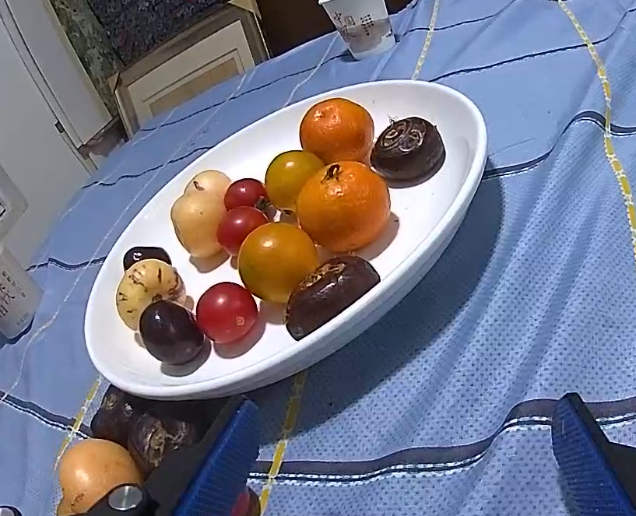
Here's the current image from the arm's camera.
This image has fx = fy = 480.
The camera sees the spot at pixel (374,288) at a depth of 167 millimeters.
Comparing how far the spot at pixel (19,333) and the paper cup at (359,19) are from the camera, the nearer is the spot at pixel (19,333).
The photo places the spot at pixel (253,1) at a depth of 1317 millimeters.
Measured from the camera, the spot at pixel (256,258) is 218 millimeters away.
